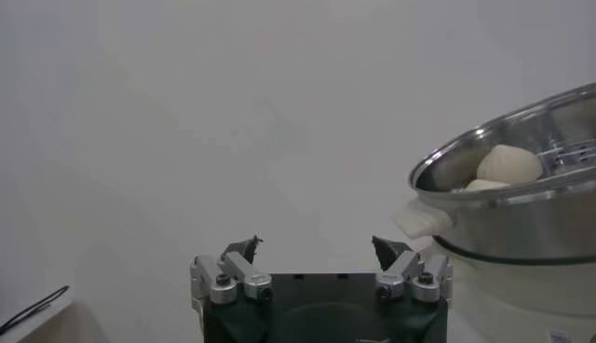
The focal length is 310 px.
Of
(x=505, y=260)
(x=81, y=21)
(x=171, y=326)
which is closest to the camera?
(x=505, y=260)

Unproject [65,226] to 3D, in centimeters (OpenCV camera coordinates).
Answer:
(-48.6, 11.0, 63.0)

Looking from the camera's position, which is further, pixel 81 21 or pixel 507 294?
pixel 81 21

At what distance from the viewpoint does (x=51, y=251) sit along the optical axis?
2.085 ft

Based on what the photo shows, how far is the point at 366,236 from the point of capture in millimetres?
656

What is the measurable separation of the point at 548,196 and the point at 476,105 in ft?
1.57

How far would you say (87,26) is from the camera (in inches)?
23.14

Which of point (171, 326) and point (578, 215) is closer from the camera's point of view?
point (578, 215)

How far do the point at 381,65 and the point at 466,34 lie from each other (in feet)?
0.63

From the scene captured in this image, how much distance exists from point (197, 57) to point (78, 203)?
38.8 centimetres

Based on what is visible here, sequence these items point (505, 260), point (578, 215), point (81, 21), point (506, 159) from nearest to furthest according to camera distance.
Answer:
point (578, 215), point (505, 260), point (506, 159), point (81, 21)

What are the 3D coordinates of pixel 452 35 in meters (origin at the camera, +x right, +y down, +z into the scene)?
(0.316, -0.283, 0.629)

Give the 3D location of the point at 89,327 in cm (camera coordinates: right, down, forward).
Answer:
(-45.3, 33.3, 65.4)

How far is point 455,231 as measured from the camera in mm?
312

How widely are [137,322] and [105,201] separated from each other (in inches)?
10.53

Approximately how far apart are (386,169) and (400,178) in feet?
0.12

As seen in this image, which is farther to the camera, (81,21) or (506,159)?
(81,21)

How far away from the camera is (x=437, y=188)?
16.51 inches

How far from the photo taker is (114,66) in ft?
1.96

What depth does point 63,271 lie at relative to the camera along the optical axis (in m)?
0.64

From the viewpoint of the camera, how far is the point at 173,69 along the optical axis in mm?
603

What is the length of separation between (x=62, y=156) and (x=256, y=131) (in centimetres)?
39.6

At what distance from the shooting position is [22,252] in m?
0.64
